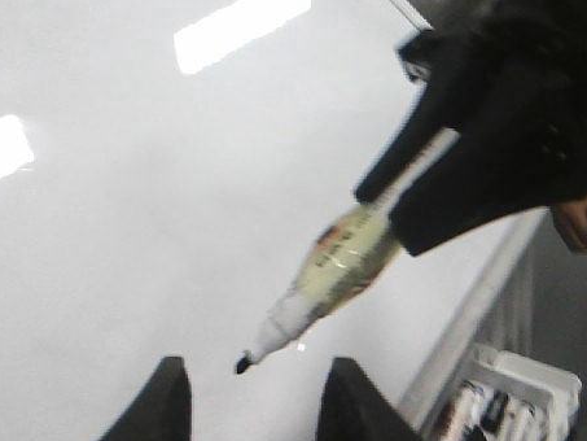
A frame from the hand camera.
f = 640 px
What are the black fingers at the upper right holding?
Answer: A marker pen
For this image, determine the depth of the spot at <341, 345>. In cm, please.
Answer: 39.7
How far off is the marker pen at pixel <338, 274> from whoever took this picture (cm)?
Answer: 23.8
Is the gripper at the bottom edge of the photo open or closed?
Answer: Open
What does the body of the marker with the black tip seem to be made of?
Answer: Plastic
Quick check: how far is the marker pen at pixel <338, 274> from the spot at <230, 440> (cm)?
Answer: 13.9
